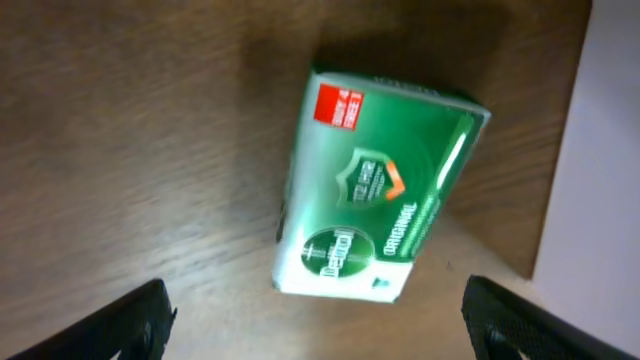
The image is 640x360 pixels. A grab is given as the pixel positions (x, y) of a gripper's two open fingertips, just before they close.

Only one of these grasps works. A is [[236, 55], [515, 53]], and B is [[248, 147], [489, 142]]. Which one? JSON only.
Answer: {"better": "B", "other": "slips"}

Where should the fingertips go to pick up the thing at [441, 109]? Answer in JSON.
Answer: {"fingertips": [[246, 162], [455, 198]]}

